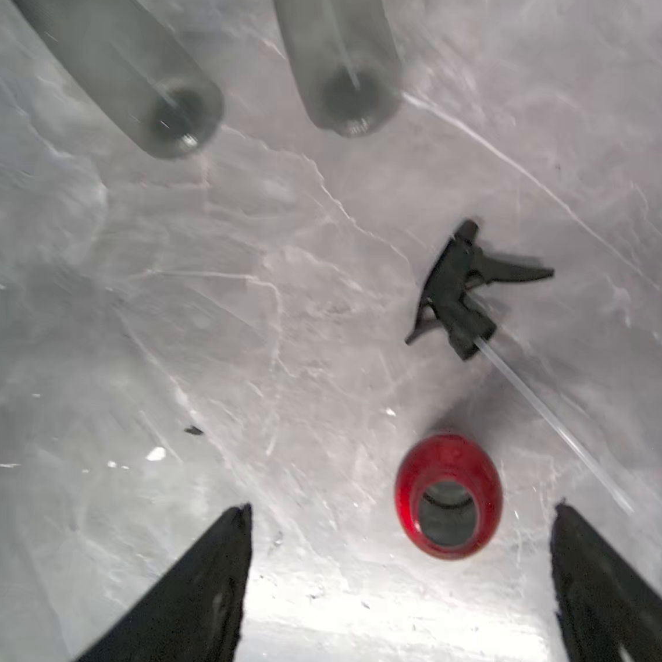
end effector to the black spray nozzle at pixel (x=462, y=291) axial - 7.3 in
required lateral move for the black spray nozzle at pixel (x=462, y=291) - right
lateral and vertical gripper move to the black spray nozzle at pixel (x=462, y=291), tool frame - 2.0 in to the right, then 1.0 in down
